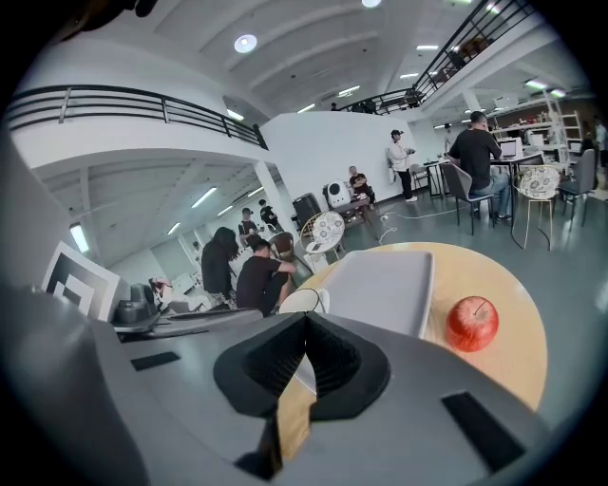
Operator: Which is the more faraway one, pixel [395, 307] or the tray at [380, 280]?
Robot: The tray at [380, 280]
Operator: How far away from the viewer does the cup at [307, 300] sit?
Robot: 0.25 meters
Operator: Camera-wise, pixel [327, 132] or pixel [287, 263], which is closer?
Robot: Pixel [287, 263]
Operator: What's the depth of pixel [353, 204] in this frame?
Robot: 1.89 meters
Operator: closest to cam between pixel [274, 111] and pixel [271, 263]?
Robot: Pixel [271, 263]
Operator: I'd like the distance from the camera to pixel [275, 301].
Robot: 1.30 meters
